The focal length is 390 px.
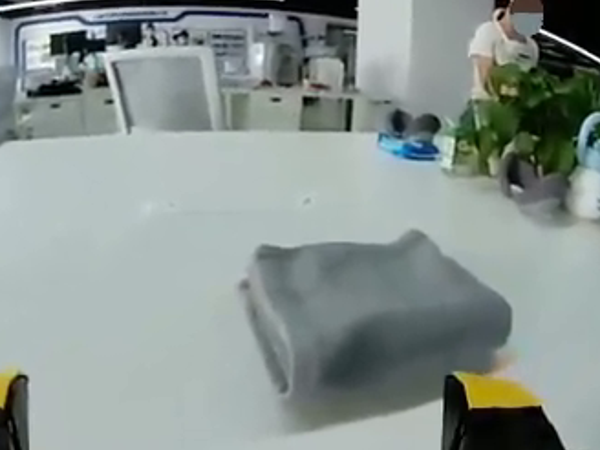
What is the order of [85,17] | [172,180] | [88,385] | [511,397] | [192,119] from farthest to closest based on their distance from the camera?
[85,17]
[192,119]
[172,180]
[88,385]
[511,397]

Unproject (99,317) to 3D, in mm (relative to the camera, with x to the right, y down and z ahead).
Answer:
(-164, 80, 286)

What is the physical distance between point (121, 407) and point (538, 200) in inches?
27.12

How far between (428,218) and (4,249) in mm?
582

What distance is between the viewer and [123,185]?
0.60 m

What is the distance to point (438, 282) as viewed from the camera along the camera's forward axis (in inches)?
12.13

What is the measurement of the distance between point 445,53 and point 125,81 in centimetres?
292.2

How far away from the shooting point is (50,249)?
37.3cm

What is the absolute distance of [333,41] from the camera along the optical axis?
5953 mm

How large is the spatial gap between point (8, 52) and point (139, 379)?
23.257ft

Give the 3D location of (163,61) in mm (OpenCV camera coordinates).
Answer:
(-426, -523, 1104)

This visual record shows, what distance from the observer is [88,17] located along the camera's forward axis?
4.85 m

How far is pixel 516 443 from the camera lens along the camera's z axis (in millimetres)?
71

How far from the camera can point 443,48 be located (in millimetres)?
3084

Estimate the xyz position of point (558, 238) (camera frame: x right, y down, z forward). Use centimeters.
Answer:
(42.4, 2.8, 52.9)

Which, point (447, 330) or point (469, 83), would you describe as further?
point (469, 83)

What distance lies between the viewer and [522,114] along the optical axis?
2.180ft

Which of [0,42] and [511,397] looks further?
[0,42]

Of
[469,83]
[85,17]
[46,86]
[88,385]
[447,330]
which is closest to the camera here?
[88,385]

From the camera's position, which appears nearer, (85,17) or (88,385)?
(88,385)

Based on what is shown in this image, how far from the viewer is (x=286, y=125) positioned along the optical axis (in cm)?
278.8

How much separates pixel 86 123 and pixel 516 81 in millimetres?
2509

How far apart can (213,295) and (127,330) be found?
3.45 inches
